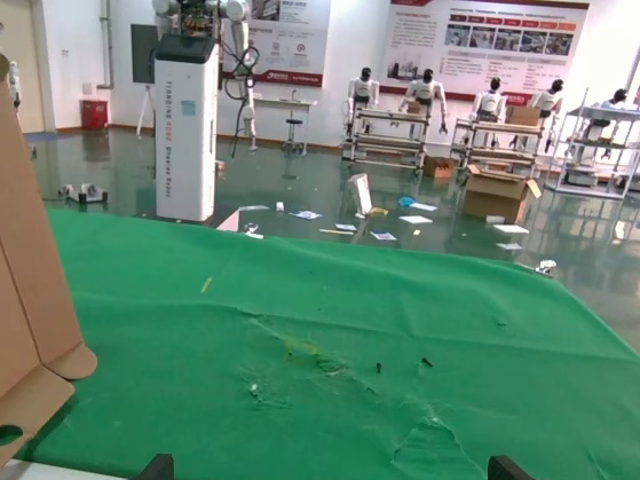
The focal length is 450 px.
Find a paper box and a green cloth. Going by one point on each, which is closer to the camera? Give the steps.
Paper box: at (495, 194), depth: about 431.9 cm
Green cloth: at (238, 344), depth: about 49.1 cm
Depths: 49.1 < 431.9
Closer: green cloth
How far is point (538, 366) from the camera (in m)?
0.501
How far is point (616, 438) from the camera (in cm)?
39.8
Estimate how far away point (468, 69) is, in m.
7.855
